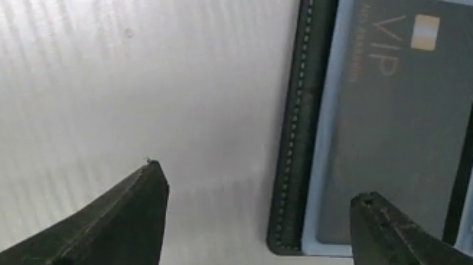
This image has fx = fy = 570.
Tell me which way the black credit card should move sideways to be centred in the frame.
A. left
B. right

A

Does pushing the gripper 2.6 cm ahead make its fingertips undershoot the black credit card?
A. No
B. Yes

B

